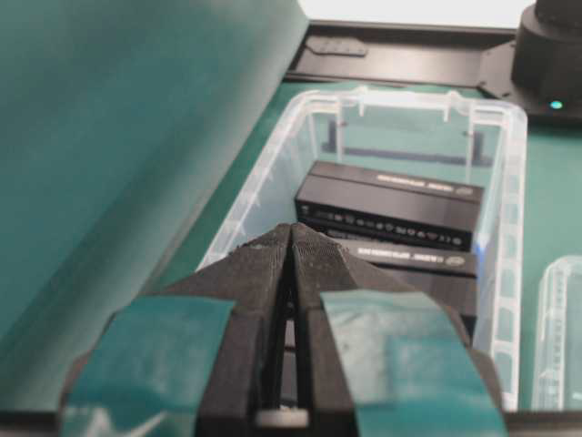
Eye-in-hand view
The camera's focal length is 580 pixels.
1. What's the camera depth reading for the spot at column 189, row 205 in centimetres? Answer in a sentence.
It's roughly 63.2cm from the lens.
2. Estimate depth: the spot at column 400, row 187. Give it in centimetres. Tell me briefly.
About 46.2cm from the camera.
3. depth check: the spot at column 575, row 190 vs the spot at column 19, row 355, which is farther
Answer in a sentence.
The spot at column 575, row 190 is more distant.
